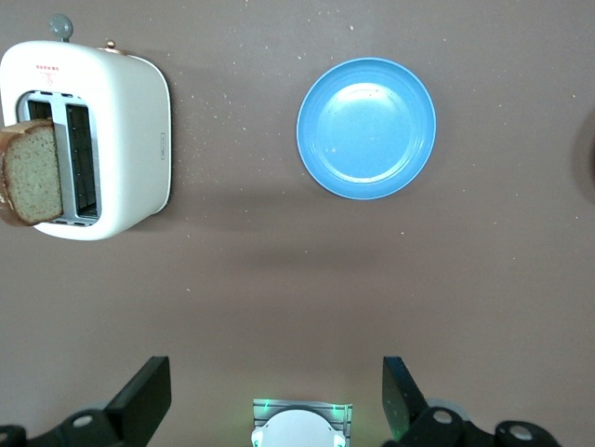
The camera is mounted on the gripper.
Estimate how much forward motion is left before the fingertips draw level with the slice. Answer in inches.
8.6
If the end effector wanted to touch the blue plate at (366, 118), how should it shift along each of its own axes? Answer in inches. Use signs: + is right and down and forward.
4.2, -7.4, 15.0
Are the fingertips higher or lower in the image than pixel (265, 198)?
Lower
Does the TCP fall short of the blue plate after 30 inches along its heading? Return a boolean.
False
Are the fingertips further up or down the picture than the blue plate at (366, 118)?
Down
